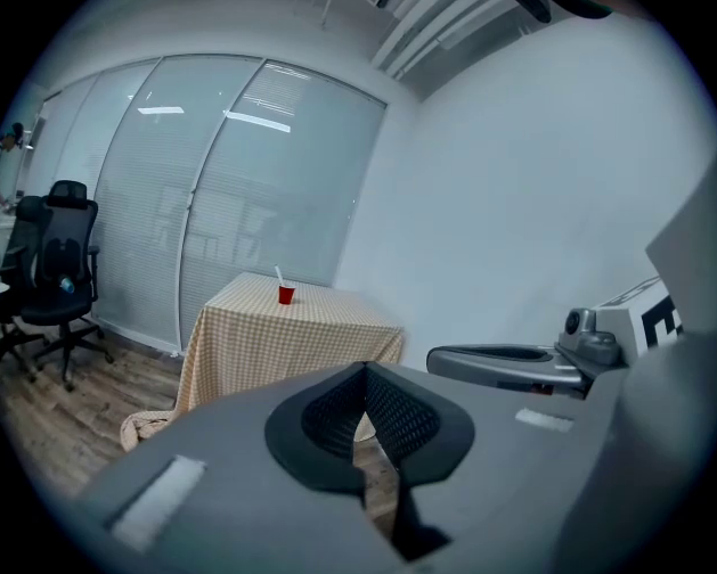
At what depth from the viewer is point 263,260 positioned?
1041 millimetres

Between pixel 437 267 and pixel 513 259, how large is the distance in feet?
1.036

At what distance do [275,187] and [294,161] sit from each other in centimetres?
22.4

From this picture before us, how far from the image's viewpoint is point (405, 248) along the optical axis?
2.991ft

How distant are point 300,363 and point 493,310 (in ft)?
2.376

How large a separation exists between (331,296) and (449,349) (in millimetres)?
915

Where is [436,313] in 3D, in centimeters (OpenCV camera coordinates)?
(33.0, 11.6, 69.1)

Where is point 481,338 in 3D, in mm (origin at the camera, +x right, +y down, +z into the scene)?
(427, 183, 509)

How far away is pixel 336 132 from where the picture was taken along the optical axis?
0.989 metres

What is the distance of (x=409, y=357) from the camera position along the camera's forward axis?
2.536 feet

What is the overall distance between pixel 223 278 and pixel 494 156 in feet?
5.223

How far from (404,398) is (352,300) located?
0.987 metres

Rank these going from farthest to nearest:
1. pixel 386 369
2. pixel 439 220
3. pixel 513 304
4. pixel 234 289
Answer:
1. pixel 439 220
2. pixel 234 289
3. pixel 513 304
4. pixel 386 369

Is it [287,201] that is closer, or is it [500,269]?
[500,269]

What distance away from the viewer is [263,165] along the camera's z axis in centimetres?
89.0

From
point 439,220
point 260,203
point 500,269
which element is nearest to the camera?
point 500,269

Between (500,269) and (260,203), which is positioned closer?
(500,269)

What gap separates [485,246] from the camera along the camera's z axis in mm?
536

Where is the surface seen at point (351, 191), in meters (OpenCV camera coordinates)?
(-0.052, -0.690, 1.146)

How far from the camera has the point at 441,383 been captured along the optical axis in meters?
0.072

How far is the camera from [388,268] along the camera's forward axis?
102.4 centimetres

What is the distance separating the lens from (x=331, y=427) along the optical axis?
0.072 meters

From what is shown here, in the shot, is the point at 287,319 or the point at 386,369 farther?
the point at 287,319
